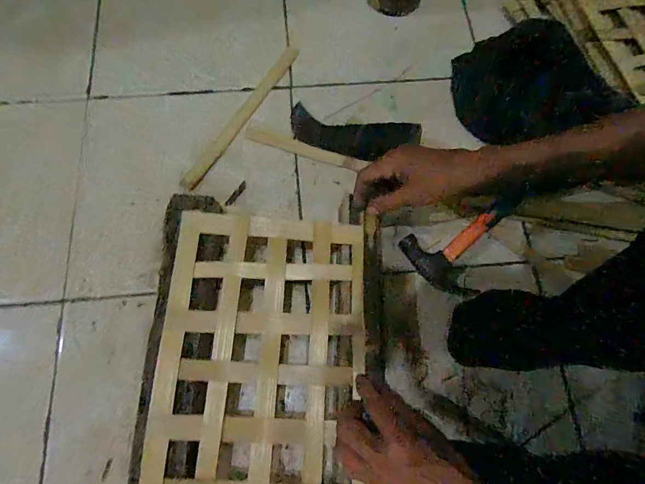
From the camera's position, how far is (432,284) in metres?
0.497

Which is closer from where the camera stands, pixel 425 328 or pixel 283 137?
pixel 425 328

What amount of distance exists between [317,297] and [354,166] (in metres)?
0.201

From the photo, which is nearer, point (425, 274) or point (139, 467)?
point (139, 467)

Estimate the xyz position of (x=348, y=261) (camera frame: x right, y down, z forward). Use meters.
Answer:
(0.030, 0.022, 0.453)

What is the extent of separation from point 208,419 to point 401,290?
0.265m

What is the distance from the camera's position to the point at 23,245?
0.499 m

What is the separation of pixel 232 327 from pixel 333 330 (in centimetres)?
10.9

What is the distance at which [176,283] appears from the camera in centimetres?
43.6

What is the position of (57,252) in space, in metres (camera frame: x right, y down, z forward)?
(-0.337, 0.013, 0.499)

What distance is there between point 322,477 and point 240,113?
0.478 m

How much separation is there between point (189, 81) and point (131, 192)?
7.75 inches

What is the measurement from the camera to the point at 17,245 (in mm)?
498

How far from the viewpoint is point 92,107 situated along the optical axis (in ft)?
1.877

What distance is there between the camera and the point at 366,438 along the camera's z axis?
39.3cm

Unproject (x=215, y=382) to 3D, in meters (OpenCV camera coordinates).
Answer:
(-0.111, 0.146, 0.407)

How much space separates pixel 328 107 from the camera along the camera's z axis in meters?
0.575

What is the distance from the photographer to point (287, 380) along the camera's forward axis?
16.21 inches

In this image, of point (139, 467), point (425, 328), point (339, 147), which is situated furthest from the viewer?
point (339, 147)

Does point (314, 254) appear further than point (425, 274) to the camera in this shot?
No

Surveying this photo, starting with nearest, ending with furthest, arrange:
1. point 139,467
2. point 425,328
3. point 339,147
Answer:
point 139,467, point 425,328, point 339,147

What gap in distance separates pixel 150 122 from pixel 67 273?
9.38 inches

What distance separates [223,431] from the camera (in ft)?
1.292
